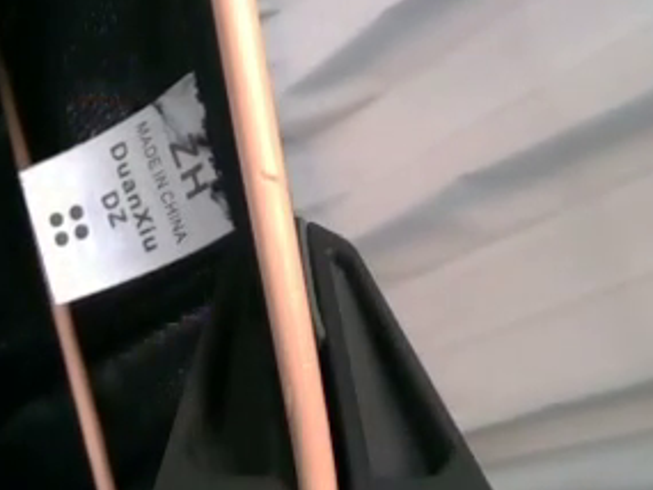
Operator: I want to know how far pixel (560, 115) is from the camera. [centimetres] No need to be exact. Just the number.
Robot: 141
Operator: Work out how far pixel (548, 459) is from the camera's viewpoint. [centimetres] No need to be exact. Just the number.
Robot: 138
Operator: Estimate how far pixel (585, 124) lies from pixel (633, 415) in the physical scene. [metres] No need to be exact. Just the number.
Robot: 0.50
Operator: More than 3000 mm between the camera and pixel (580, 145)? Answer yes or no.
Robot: No
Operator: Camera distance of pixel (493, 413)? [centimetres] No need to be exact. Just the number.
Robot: 150
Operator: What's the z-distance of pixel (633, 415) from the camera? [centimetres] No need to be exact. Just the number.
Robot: 131
